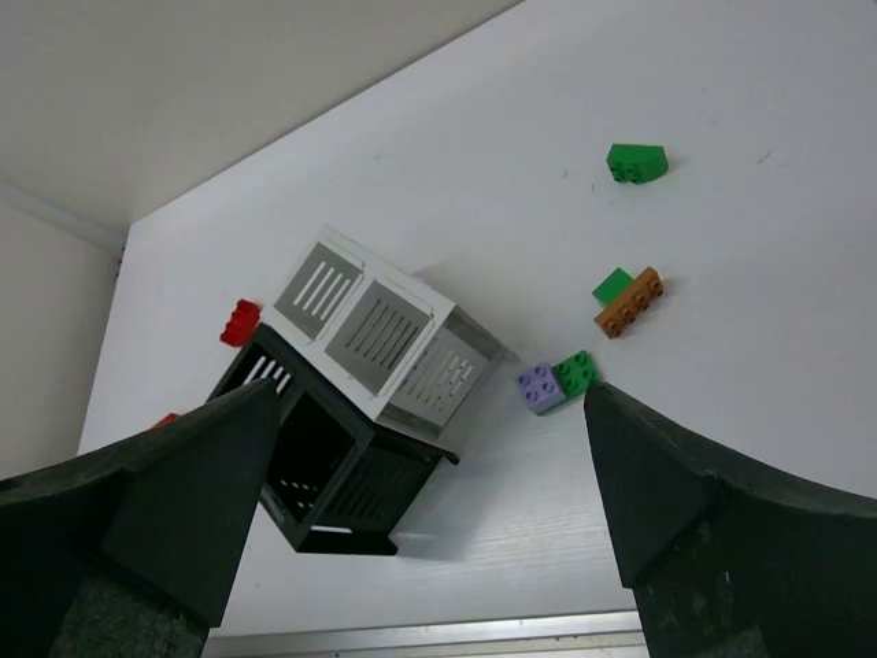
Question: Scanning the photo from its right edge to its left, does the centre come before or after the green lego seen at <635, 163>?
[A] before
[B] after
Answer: B

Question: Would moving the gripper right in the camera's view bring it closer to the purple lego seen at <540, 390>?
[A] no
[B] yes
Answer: B

